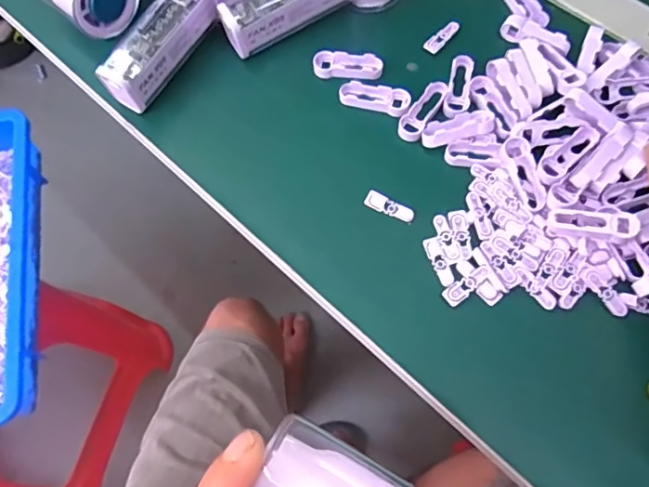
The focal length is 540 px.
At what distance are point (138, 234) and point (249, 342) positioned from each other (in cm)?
59.4

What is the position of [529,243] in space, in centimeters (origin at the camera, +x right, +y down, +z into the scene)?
(13.1, 0.0, 34.9)

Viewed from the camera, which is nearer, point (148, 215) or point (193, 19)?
point (193, 19)

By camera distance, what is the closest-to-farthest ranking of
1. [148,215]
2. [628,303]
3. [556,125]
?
[628,303] → [556,125] → [148,215]

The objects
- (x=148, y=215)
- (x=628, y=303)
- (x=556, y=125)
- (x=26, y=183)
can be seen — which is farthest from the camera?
(x=148, y=215)

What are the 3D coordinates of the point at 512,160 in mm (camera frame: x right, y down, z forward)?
(126, -56, 365)

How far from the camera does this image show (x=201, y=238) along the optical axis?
1.10 m

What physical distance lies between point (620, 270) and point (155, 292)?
919mm

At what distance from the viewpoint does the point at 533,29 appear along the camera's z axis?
15.84 inches

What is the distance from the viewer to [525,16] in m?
0.41

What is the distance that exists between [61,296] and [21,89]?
619 mm

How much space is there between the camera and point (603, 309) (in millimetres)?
333

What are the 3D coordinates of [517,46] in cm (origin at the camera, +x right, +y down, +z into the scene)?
(14.2, -14.5, 40.3)

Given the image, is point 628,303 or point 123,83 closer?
point 628,303

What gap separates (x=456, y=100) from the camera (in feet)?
1.29

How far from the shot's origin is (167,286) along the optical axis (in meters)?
1.10

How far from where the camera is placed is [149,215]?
1.08m

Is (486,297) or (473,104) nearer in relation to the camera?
(486,297)

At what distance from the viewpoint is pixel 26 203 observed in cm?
61.2

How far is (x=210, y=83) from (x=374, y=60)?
0.13m

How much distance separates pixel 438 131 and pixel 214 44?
0.18 meters

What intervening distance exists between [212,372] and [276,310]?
564 mm

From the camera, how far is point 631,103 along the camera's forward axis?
377 mm
